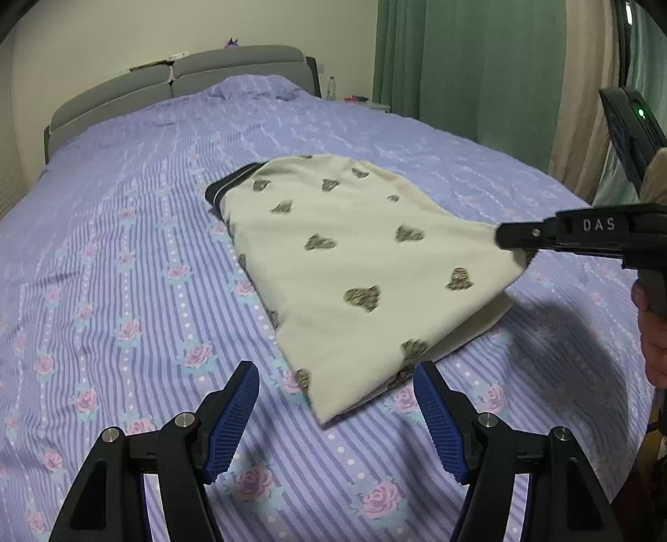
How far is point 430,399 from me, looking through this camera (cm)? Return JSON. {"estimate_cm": 8.8}
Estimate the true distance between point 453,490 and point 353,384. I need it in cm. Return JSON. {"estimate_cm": 8.2}
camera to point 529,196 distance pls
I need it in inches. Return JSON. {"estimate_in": 14.7}
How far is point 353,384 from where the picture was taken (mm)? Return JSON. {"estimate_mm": 134}
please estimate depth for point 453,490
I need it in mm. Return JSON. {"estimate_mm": 100}
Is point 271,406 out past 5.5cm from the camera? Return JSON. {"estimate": true}
